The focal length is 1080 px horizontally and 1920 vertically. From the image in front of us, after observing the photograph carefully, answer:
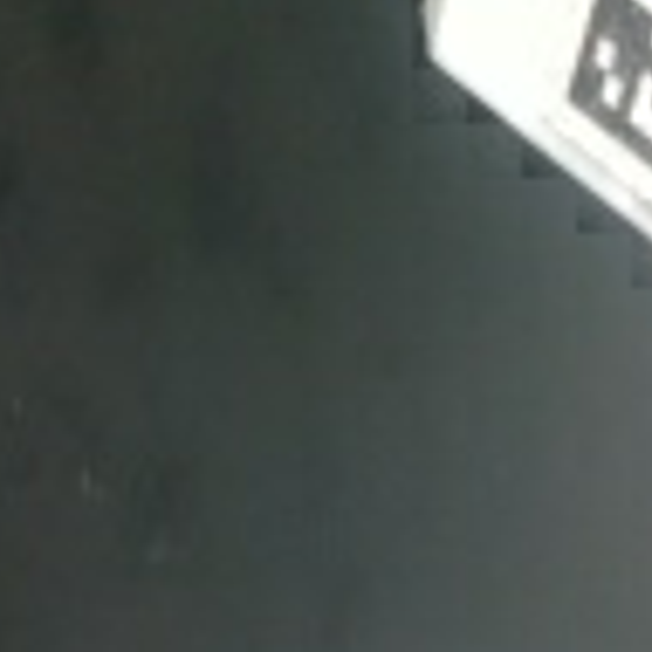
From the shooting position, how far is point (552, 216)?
0.20m

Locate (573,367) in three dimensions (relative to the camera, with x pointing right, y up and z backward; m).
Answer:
(0.047, -0.004, -0.203)

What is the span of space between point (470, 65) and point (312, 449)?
61mm

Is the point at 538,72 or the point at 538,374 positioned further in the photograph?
the point at 538,374

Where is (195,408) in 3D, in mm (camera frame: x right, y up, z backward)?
(-25, -9, -207)

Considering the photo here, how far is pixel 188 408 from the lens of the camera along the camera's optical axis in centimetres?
20.7

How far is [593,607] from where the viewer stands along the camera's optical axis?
0.21 m

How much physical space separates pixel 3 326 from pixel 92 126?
0.03 meters

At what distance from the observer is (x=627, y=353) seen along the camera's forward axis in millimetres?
202

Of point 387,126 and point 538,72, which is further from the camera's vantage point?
point 387,126

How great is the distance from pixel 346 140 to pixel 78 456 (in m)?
0.06

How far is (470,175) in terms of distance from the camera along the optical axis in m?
0.20

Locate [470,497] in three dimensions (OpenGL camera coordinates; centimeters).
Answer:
(2.8, -1.8, -20.8)

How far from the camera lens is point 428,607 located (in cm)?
21.1

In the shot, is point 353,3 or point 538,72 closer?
point 538,72

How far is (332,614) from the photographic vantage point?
0.696 feet

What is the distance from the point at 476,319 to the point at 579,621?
4.0 cm

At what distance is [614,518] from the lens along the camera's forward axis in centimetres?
20.7

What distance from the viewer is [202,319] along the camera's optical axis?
8.06 inches

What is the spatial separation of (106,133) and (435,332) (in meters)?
0.06
